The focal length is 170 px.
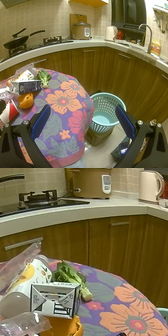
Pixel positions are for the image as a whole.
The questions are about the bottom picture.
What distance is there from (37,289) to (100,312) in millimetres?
148

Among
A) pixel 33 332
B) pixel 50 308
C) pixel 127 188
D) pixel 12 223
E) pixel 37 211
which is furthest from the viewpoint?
pixel 127 188

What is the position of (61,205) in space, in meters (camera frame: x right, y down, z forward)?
(-0.088, -0.205, 0.718)

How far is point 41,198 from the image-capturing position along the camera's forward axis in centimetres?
83.7

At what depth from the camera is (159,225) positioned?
36.64 inches

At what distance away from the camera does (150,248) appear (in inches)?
40.43

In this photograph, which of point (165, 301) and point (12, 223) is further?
point (165, 301)

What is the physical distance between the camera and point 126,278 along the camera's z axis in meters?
1.085

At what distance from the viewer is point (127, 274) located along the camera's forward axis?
1080 mm

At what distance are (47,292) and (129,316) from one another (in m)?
0.174

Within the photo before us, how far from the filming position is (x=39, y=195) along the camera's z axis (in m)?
0.848

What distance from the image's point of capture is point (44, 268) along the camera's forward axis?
321 mm

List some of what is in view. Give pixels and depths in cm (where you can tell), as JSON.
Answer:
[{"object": "bottle", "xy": [25, 283], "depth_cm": 24.7}, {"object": "orange peel", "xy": [63, 333], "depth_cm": 19.8}, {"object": "kitchen counter", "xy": [19, 222], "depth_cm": 53.4}, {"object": "clear wrapper", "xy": [8, 330]}, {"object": "milk carton", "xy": [55, 299], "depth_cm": 19.4}]

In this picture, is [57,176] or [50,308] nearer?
[50,308]

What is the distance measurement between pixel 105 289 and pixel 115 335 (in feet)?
0.416

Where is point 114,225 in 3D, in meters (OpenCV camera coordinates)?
(0.155, -0.136, 0.842)

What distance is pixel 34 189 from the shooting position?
110.5 centimetres

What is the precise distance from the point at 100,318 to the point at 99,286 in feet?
0.314
